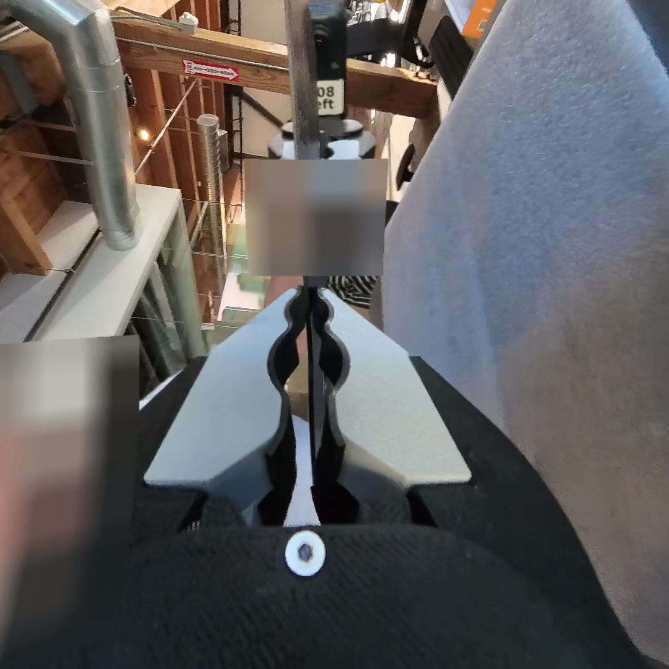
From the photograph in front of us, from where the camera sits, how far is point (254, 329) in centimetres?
10.5

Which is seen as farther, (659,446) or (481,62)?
(481,62)

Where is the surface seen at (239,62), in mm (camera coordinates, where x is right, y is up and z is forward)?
(-784, 2226, 2594)

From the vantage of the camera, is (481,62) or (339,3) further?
(339,3)

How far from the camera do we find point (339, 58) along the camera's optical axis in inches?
10.60

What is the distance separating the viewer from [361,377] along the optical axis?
8.9 cm

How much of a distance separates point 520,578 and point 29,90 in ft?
10.08

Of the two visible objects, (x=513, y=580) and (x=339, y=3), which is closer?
(x=513, y=580)

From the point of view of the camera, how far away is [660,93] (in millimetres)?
117

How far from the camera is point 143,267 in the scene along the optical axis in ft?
9.73

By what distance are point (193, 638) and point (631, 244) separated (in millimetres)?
163

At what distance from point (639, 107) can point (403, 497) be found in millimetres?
157

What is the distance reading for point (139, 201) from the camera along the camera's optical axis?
3.46 meters

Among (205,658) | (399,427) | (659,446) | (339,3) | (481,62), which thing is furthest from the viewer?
(339,3)

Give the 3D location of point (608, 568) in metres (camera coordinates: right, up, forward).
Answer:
(0.093, -0.079, 0.127)

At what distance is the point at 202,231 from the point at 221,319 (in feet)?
7.87

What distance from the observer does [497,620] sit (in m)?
0.05

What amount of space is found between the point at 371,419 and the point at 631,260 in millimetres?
116

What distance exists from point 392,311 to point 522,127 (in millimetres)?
198

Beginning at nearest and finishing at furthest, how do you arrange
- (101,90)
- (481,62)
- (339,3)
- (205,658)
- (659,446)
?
(205,658)
(659,446)
(481,62)
(339,3)
(101,90)

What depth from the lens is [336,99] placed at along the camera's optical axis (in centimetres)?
29.9

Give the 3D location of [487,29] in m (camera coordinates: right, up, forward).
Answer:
(0.110, 0.221, 0.242)

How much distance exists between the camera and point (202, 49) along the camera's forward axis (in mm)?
2513
